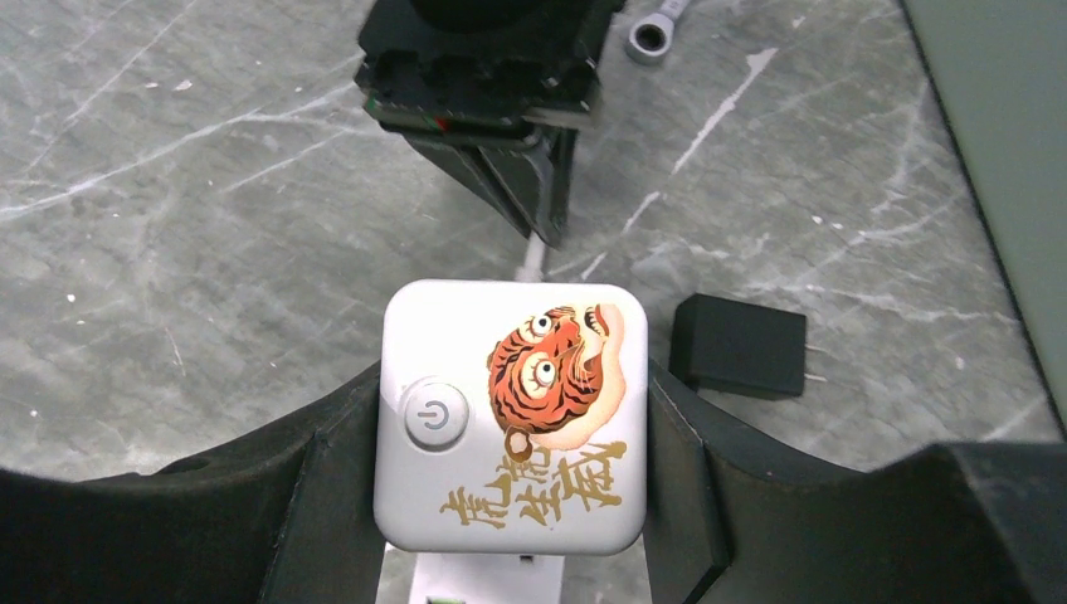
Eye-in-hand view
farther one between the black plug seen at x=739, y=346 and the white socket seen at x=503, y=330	The black plug.
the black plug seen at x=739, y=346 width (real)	3.6 cm.
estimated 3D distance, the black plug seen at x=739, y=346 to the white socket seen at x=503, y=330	13.4 cm.
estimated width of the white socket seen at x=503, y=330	5.4 cm.
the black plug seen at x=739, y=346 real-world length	5.3 cm.
